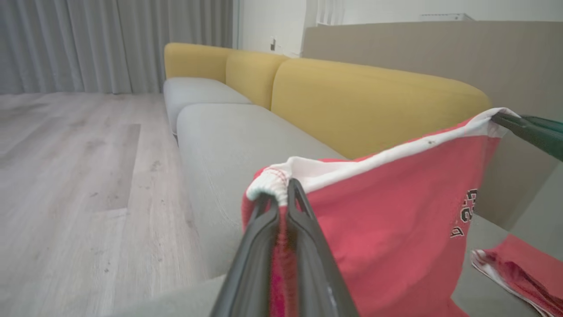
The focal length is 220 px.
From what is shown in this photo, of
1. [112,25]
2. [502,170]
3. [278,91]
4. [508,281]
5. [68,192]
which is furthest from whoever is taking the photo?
[112,25]

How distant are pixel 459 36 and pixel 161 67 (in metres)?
3.192

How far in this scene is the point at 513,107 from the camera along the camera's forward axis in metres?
0.652

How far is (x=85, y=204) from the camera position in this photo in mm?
920

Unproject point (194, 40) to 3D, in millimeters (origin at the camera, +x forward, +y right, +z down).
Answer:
(2869, -1176, -1731)

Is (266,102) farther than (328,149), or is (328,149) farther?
(266,102)

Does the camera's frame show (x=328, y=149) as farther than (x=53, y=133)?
No

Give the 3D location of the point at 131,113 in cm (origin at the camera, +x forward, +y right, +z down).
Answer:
(205.4, -145.3, -52.8)

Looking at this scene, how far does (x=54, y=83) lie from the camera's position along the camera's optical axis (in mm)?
2413

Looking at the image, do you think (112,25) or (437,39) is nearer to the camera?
(437,39)

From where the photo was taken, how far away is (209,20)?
2847 millimetres

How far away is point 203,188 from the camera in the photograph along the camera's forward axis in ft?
2.026

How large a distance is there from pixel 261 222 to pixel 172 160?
1441mm

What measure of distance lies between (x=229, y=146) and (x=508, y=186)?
96.0cm

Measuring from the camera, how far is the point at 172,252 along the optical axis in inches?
30.42

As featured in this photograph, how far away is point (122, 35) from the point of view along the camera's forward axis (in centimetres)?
250.1

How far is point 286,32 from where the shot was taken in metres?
1.781

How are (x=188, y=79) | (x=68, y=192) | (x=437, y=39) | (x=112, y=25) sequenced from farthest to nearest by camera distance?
(x=112, y=25) → (x=188, y=79) → (x=68, y=192) → (x=437, y=39)

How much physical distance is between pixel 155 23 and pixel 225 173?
3.021 meters

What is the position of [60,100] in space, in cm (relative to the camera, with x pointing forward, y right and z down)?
(219.9, -237.5, -73.2)

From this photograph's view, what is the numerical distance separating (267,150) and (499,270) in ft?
2.058

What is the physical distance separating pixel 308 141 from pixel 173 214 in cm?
66.3

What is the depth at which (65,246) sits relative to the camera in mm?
726
